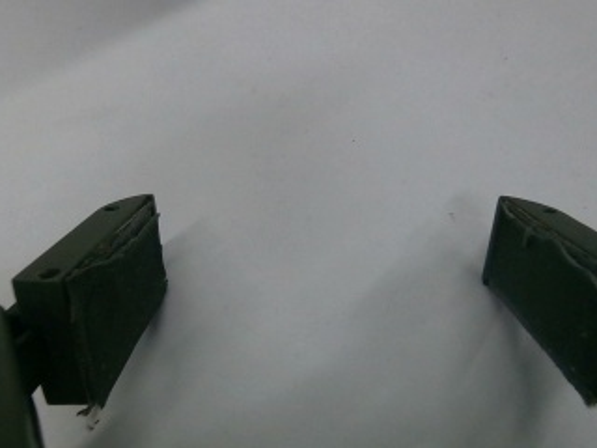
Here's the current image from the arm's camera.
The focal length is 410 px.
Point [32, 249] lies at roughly 10.3 cm from the camera.
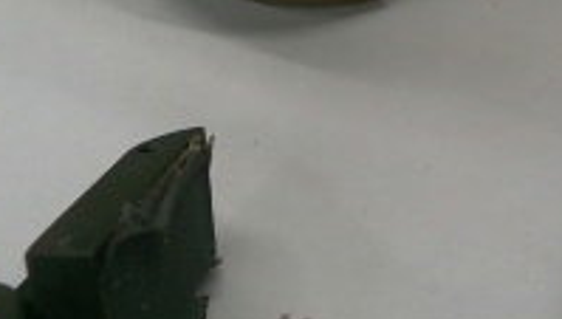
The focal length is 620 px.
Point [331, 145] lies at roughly 11.9 cm from the camera.
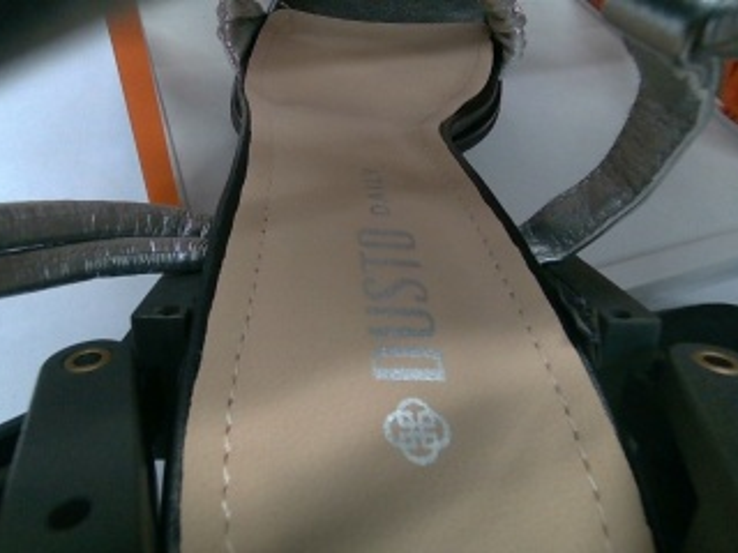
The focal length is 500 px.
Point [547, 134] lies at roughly 20.1 cm from the camera.
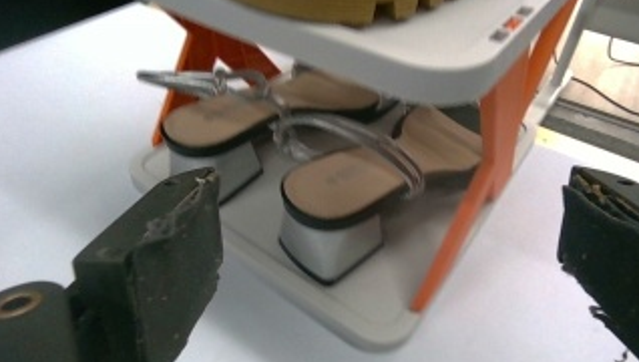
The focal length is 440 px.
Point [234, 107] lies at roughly 30.9 cm from the camera.
